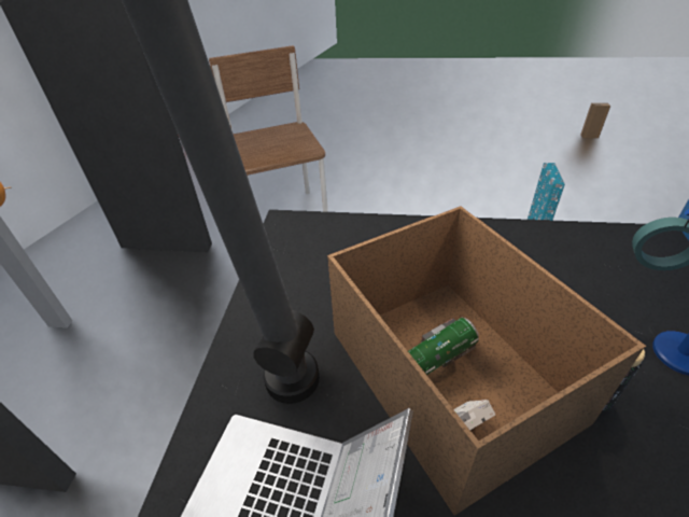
[request] Quick one: depth of the can near (x=445, y=345)? (Unit: centimeters) Answer in a sentence.
[reply] The can near (x=445, y=345) has a depth from the camera of 77.6 cm.
[request] Quick one: depth of the point at (x=657, y=289)? (Unit: centimeters) Answer in a sentence.
[reply] The point at (x=657, y=289) has a depth from the camera of 98.6 cm.
[request] Quick one: depth of the point at (x=418, y=299)? (Unit: centimeters) Answer in a sentence.
[reply] The point at (x=418, y=299) has a depth from the camera of 98.7 cm.
[request] Quick one: depth of the point at (x=199, y=351)? (Unit: centimeters) Answer in a sentence.
[reply] The point at (x=199, y=351) has a depth from the camera of 183.7 cm.
[request] Quick one: depth of the point at (x=606, y=379)? (Unit: centimeters) Answer in a sentence.
[reply] The point at (x=606, y=379) has a depth from the camera of 61.7 cm.
[request] Quick one: depth of the point at (x=582, y=418)? (Unit: centimeters) Answer in a sentence.
[reply] The point at (x=582, y=418) has a depth from the camera of 69.2 cm.
[request] What's the z-distance of the point at (x=339, y=295) from the camera? (Unit: centimeters) Answer in a sentence.
[reply] From the look of it, the point at (x=339, y=295) is 80.2 cm from the camera.
[request] What distance is the point at (x=346, y=407) from the camera at? (Unit: centimeters) Answer in a sentence.
[reply] The estimated depth of the point at (x=346, y=407) from the camera is 79.9 cm.
